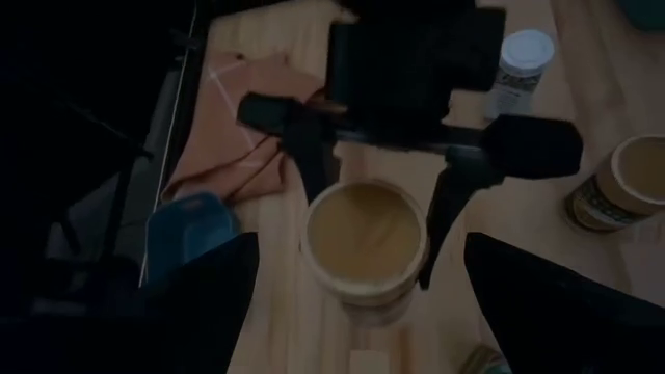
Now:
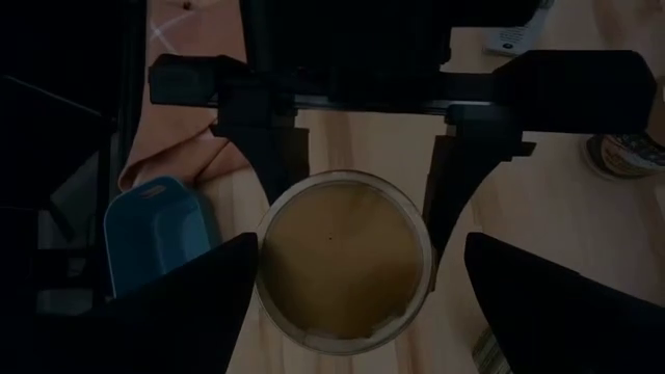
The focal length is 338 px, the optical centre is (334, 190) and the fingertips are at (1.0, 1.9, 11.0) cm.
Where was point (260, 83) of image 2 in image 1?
[316, 117]
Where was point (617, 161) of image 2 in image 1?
[585, 216]
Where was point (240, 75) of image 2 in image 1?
[304, 110]
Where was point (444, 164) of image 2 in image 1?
[441, 191]
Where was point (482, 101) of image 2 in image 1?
[472, 146]
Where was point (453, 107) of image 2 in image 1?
[451, 148]
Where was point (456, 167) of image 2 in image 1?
[450, 193]
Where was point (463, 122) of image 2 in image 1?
[457, 157]
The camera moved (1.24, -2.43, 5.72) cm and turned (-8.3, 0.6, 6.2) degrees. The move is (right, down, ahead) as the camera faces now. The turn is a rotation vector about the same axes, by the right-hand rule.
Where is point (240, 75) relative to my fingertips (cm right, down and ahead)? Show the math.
Match in image 1: (304, 110)
Lens distortion: small
With the camera's turn undone = (304, 110) rotated by (8.3, -0.6, -6.2) degrees = (287, 60)
Parallax in x = 287 - 240 = 47 px
Pixels from centre = 287 - 334 = -47 px
Depth = (focal length * move right - pixels from centre * move ahead) / parallax = (338 * 1.24 - (-47) * 5.72) / 47 = (419.12 - (-268.84)) / 47 = 687.96 / 47 = 14.6 cm
Right of the camera = (x - centre x) * depth / focal length = (240 - 334) * 14.6 / 338 = -4.1 cm
Down from the camera = (y - centre y) * depth / focal length = (75 - 190) * 14.6 / 338 = -5.0 cm
From the fingertips = (right, down, depth) - fingertips = (-4.1, -5.0, 14.6) - (1.0, 1.9, 11.0) = (-5.1, -6.9, 3.6) cm
Between the fingers? no
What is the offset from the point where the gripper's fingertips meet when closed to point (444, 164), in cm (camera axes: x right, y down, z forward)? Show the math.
Match in image 1: (441, 191)
Lens distortion: small
With the camera's turn undone = (441, 191) rotated by (8.3, -0.6, -6.2) degrees = (435, 130)
Parallax in y = 130 - 164 = -34 px
Pixels from centre = 130 - 190 = -60 px
Depth = (focal length * move down - pixels from centre * move ahead) / parallax = (338 * (-2.43) - (-60) * 5.72) / (-34) = (-821.34 - (-343.2)) / (-34) = -478.14 / (-34) = 14.1 cm
Right of the camera = (x - centre x) * depth / focal length = (444 - 334) * 14.1 / 338 = 4.6 cm
Down from the camera = (y - centre y) * depth / focal length = (164 - 190) * 14.1 / 338 = -1.1 cm
From the fingertips = (right, down, depth) - fingertips = (4.6, -1.1, 14.1) - (1.0, 1.9, 11.0) = (3.6, -3.0, 3.1) cm
Between the fingers? no
